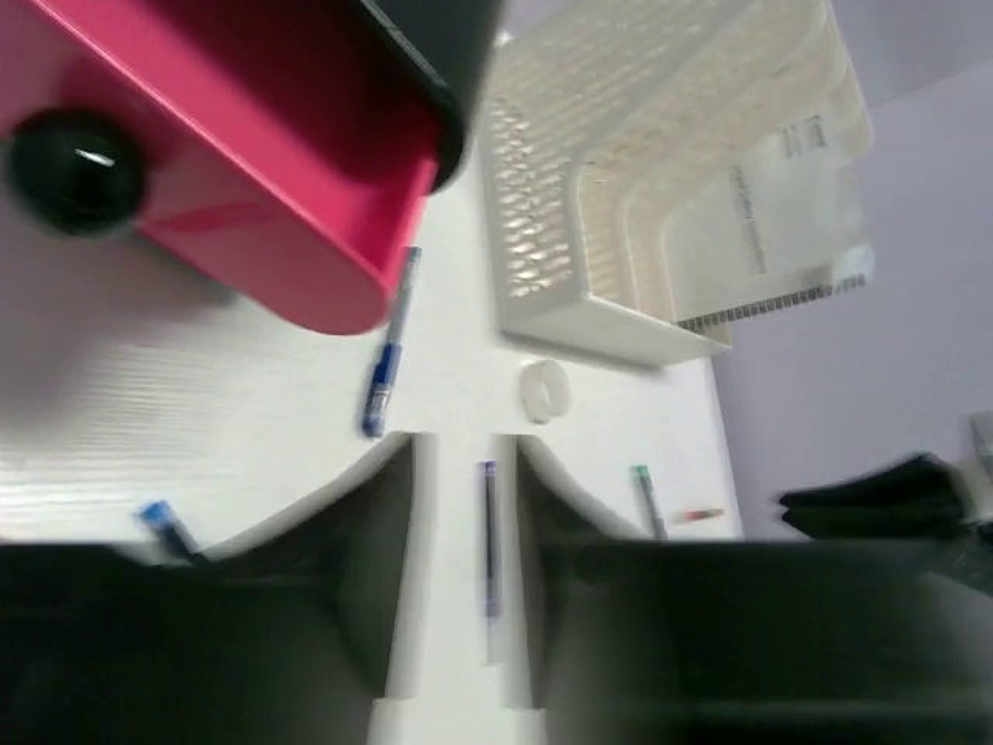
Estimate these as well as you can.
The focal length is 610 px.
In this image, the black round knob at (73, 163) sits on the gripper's left.
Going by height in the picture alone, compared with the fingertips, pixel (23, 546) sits lower.
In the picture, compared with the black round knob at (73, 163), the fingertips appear lower.
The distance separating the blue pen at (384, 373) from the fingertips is 26 centimetres.
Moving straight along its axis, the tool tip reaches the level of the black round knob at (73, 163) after 4 centimetres.
